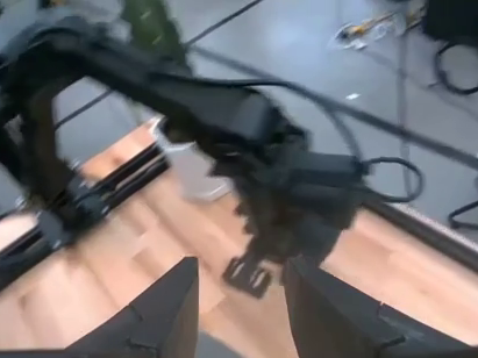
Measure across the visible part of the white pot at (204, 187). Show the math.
Actual size ≈ 17.2 cm
Opposite edges: (152, 122), (214, 199)
Size in pixels = √((214 - 152)² + (199 - 122)²) = 99 px
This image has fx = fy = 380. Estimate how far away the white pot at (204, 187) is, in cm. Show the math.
Depth = focal length × actual size / size in pixels = 380 × 17.2 / 99 = 66.0 cm
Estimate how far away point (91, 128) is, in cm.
252.9
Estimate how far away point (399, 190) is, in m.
1.574
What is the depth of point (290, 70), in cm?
239.2
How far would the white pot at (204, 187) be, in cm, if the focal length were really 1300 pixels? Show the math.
Depth = focal length × actual size / size in pixels = 1300 × 17.2 / 99 = 225.9 cm
